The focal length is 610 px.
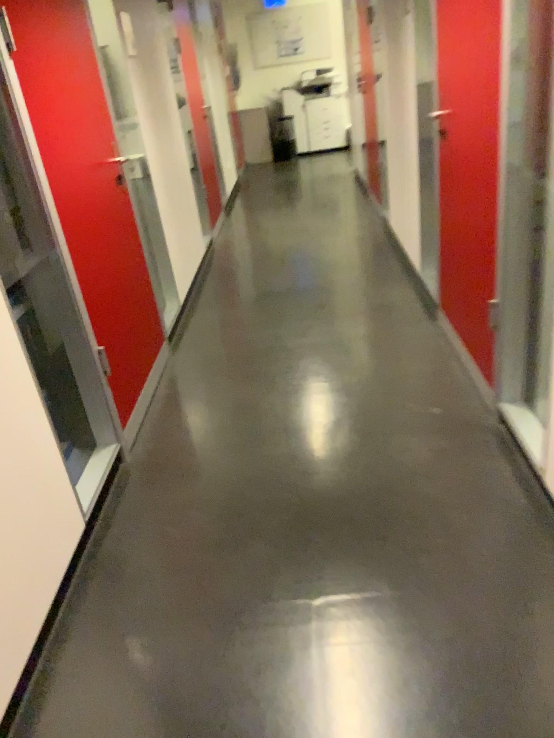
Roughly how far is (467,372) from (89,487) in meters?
1.69

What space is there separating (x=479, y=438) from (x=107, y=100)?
2.12m

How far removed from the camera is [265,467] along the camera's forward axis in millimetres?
2328

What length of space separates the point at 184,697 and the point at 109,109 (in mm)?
2337

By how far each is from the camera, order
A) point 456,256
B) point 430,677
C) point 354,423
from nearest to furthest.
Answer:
point 430,677 → point 354,423 → point 456,256

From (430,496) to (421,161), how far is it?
2.23 meters

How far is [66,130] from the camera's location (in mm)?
2166

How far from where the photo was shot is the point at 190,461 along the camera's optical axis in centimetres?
243

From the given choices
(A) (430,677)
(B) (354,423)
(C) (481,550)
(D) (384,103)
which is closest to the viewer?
(A) (430,677)

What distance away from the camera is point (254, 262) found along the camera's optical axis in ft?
15.3

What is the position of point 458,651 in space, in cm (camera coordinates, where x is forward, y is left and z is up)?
(151, -46, -72)

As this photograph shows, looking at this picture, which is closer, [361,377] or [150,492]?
[150,492]

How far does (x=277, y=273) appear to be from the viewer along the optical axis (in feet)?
14.3

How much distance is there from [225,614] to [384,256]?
10.5 ft

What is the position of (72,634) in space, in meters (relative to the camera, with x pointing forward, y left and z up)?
(1.73, 0.58, -0.78)

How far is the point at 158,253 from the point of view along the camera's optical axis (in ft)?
11.1

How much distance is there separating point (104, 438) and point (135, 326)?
58 cm

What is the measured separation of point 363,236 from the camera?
4.93 metres

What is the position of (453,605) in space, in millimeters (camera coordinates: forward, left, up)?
(1637, -477, -658)

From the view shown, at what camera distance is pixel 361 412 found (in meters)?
2.58

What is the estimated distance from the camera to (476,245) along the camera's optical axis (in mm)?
2488

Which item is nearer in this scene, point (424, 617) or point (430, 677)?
point (430, 677)

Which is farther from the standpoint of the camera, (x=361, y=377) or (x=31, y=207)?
(x=361, y=377)
